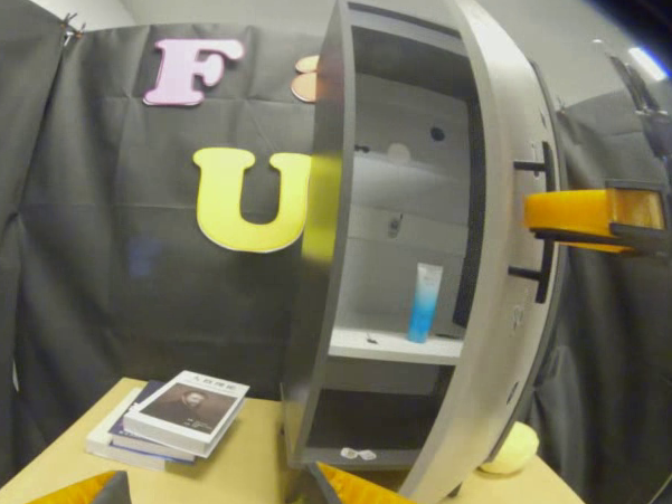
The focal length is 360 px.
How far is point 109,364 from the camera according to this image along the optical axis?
879mm

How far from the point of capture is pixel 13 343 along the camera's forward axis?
2.315ft

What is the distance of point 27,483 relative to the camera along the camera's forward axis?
306mm

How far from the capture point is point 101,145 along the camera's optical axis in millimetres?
919

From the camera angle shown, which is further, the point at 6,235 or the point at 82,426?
the point at 6,235

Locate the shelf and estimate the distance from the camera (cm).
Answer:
[399, 349], 55.0 cm

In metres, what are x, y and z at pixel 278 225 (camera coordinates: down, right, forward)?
(-0.087, -0.159, 1.013)

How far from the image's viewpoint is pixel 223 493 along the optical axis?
0.483m

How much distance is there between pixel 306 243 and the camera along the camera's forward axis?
0.781 m

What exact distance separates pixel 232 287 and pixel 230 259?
0.298 feet

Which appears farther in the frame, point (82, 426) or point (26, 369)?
point (26, 369)

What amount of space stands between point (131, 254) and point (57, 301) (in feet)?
0.957

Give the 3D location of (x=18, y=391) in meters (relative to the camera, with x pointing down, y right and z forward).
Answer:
(0.492, -0.994, 0.721)

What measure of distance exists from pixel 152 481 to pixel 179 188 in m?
0.881

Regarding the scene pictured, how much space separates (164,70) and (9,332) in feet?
3.684

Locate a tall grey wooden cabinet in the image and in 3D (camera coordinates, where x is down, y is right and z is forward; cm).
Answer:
(338, 235), at (-2.6, 0.4, 49.2)

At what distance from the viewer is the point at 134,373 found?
2.946 ft

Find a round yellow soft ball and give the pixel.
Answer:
(514,447)

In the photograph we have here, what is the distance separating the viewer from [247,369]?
0.976m

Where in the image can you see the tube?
(425,302)

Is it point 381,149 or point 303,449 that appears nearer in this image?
point 303,449
